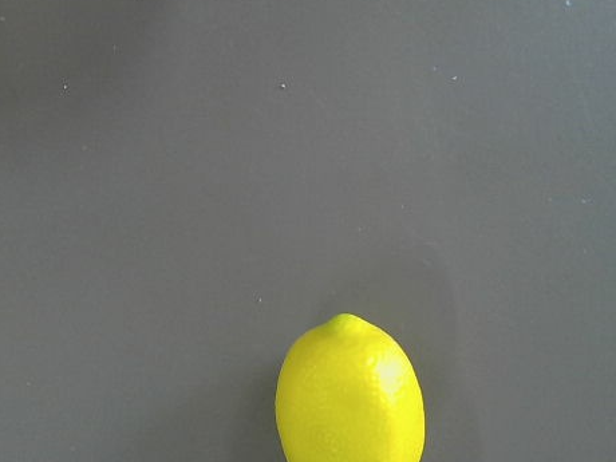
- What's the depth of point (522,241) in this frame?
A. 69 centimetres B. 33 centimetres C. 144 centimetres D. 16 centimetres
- B
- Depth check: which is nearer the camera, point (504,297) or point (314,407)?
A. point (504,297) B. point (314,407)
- B
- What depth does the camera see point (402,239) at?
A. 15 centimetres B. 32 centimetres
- B
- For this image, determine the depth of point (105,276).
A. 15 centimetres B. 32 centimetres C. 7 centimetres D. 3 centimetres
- B
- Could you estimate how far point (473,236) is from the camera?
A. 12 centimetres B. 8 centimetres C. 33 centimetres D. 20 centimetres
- C
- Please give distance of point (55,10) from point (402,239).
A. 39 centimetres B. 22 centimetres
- B
